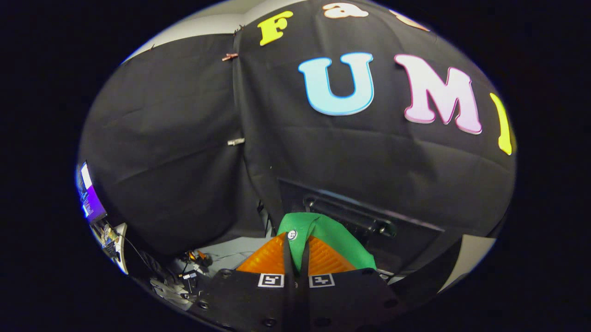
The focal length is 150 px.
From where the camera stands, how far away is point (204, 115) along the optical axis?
696mm

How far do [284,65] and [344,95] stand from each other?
0.365m

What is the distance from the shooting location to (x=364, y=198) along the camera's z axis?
0.627 meters

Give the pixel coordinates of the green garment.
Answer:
[333,237]

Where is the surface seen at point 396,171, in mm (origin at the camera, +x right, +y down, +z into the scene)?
(373, -5, 500)

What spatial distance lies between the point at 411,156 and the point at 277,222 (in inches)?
39.75

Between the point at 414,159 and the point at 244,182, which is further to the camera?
the point at 244,182

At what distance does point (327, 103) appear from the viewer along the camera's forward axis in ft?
1.811

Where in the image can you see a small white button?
(292, 235)

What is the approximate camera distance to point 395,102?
398 mm

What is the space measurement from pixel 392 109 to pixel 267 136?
2.147 ft

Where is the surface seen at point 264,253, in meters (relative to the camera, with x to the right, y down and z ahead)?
(-0.026, 0.069, 0.095)

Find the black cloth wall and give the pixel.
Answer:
(175, 152)

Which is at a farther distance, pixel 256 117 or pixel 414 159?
pixel 256 117

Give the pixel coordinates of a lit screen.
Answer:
(89, 196)

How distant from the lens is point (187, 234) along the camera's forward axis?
79.4 cm

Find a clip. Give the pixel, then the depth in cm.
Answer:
[236,141], 87.6 cm

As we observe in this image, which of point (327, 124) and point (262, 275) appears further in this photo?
point (327, 124)

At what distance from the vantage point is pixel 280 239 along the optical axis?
11.9cm

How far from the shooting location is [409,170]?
46.4 centimetres

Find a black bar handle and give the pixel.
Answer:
[348,215]

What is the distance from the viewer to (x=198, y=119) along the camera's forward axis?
0.676 metres

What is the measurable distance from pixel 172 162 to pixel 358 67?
1050 mm
